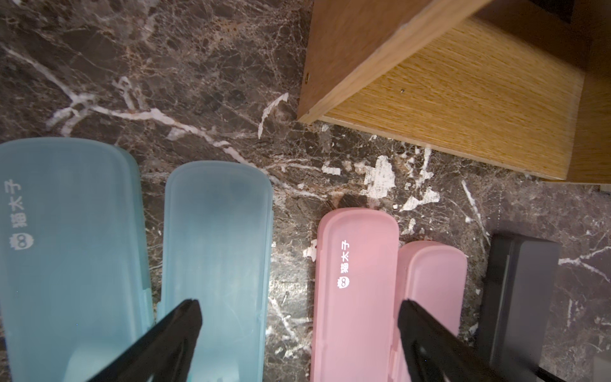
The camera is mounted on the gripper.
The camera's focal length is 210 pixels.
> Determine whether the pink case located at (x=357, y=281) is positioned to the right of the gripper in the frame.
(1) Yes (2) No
1
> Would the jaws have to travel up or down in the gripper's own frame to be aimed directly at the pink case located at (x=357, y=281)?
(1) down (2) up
1
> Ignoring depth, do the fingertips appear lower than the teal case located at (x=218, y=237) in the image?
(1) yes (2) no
1
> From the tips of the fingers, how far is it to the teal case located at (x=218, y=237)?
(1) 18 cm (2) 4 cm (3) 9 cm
3
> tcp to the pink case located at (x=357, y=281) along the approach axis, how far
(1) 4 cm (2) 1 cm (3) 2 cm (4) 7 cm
4
